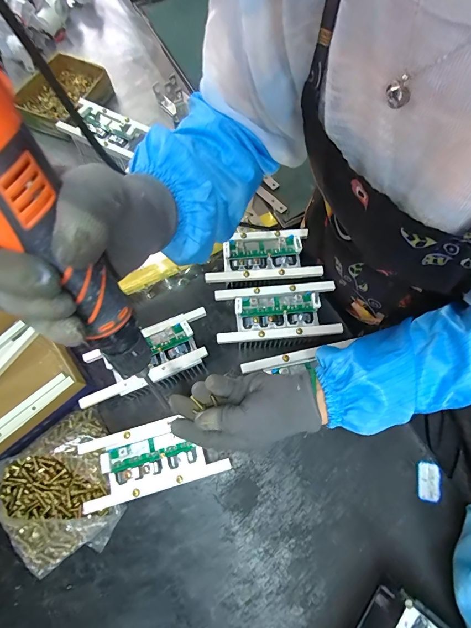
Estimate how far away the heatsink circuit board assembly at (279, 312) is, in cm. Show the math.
Opposite edges: (217, 335), (342, 324)
True span ≈ 19.1 cm
Apparent span = √((342 - 217)² + (335 - 324)²) = 125 px
Focal length ≈ 320 px
Distance from the camera = focal length × true span / apparent span = 320 × 19.1 / 125 = 48.9 cm
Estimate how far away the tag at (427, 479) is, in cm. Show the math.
Opposite edges: (429, 461), (429, 502)
True span ≈ 5.5 cm
Apparent span = 502 - 461 = 41 px
Distance from the camera = focal length × true span / apparent span = 320 × 5.5 / 41 = 42.9 cm
